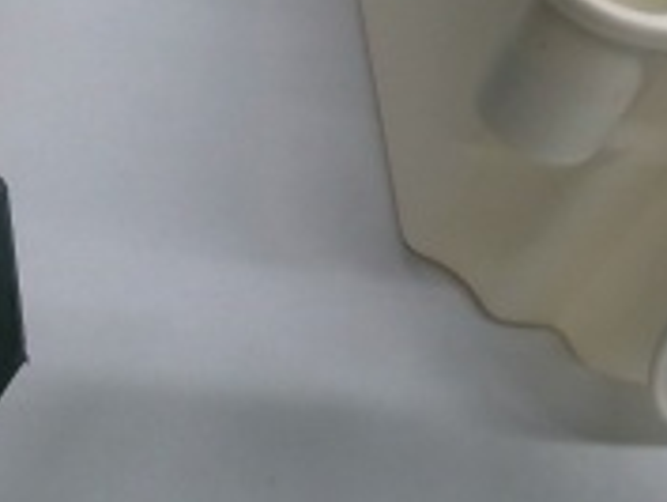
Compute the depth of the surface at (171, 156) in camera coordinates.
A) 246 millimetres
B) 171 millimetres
B

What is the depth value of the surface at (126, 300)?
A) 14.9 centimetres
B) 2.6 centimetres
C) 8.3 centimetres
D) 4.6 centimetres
A

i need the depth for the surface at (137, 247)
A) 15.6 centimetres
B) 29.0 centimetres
A

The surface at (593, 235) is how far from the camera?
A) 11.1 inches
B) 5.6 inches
B

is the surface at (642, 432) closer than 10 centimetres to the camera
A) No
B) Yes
A

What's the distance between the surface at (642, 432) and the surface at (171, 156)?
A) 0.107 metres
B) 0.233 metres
A

